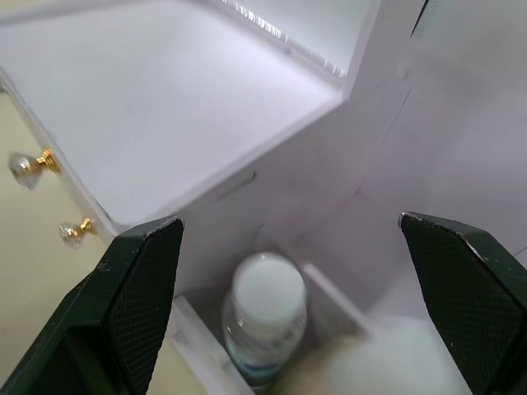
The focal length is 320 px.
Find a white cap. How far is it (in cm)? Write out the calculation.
Pixel: (269, 294)
Edges: (269, 253), (269, 329)
Size in pixels = 329 - 253 = 76 px
Actual size ~ 2.5 cm
Depth = focal length * actual size / size in pixels = 320 * 2.5 / 76 = 10.5 cm
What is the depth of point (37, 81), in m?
0.142
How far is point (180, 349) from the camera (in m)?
0.182
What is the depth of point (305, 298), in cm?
10.5
